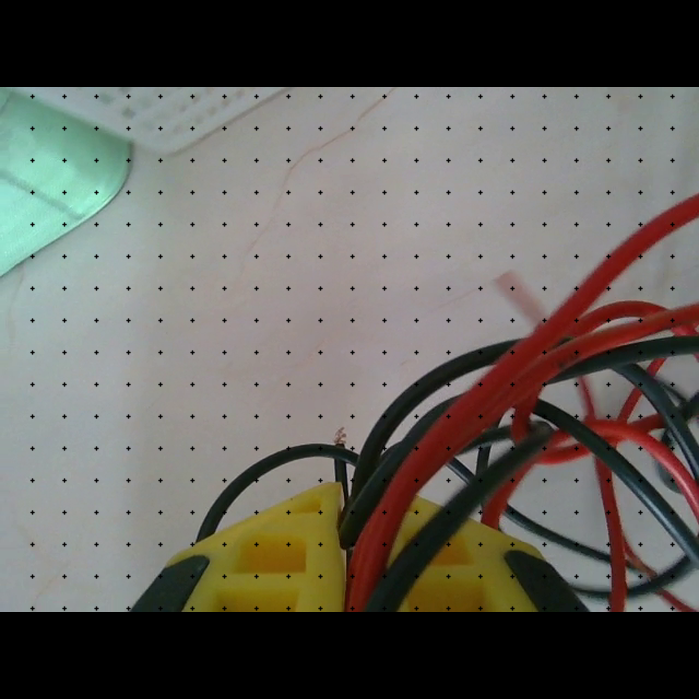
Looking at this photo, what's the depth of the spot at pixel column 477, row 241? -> 18.9 centimetres
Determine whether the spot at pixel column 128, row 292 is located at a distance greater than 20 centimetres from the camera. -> yes
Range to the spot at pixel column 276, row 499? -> 19.3 centimetres
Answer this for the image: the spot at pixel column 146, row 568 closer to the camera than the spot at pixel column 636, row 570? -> no
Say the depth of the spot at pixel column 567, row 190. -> 18.1 centimetres
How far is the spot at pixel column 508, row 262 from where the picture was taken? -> 18.2 centimetres
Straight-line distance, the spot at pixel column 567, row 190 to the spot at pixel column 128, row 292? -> 24.1 centimetres
